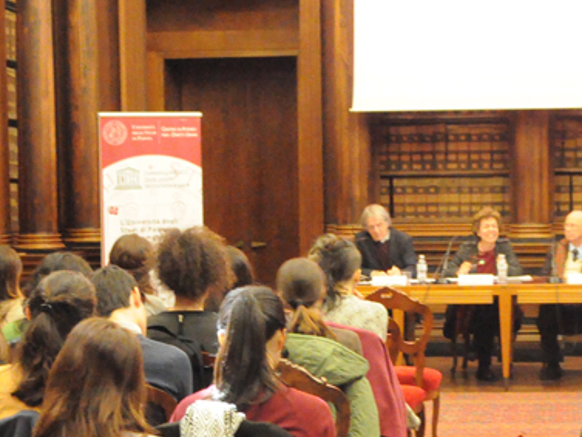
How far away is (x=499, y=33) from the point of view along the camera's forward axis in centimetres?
1013

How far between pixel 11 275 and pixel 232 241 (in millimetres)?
6121

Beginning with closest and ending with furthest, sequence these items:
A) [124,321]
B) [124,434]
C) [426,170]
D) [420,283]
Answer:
[124,434] < [124,321] < [420,283] < [426,170]

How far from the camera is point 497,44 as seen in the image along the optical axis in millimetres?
10139

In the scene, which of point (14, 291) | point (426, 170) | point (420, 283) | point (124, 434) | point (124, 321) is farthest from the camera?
point (426, 170)

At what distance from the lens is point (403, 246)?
9.62m

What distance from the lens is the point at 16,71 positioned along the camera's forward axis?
1008 centimetres

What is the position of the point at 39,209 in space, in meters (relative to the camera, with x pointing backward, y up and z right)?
(-9.95, 0.06, -1.76)

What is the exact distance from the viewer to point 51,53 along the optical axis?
10.0m

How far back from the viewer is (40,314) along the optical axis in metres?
3.72

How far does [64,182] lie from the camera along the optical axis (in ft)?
35.0

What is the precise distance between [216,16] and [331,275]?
575 cm

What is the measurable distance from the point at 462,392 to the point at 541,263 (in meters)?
1.99

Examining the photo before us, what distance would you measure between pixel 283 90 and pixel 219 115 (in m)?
0.56

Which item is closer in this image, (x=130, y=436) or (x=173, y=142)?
(x=130, y=436)

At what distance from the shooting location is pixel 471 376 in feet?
30.9

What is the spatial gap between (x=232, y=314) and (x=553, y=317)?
19.9 feet

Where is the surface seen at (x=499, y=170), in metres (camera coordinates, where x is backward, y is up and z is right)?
(-10.77, 0.38, 1.63)

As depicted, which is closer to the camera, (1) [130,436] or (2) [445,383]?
(1) [130,436]

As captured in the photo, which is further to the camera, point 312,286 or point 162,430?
point 312,286

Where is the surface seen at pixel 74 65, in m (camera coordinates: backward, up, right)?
(-10.48, 1.13, -1.59)

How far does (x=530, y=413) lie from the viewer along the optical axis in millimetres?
7917

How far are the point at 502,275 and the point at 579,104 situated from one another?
1.68 m
